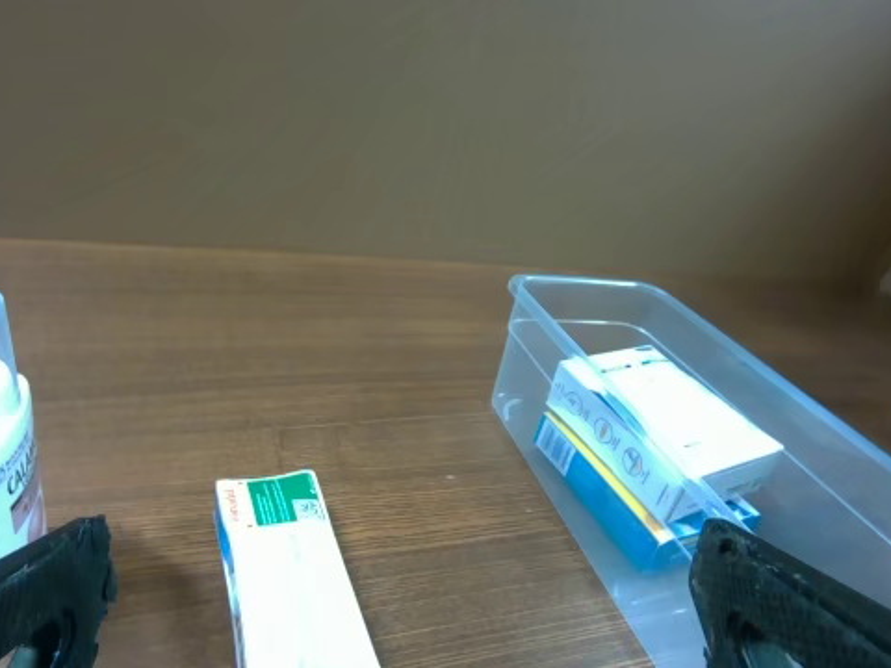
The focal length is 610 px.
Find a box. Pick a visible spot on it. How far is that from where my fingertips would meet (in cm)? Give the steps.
Where the fingertips would meet: pixel (400, 549), depth ~ 9.5 cm
Box: pixel (624, 398), depth ~ 32.1 cm
Ahead = object depth - fingertip depth = 32.1 - 9.5 = 22.6 cm
Right of the fingertips ~ 11.7 cm
Down from the fingertips ~ 0.0 cm
Straight-line distance = sqrt(ahead**2 + right**2 + down**2) = sqrt(22.6**2 + 11.7**2 + 0.0**2) = 25.4 cm
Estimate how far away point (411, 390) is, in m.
0.445
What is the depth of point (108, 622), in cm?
25.3
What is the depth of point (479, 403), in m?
0.447
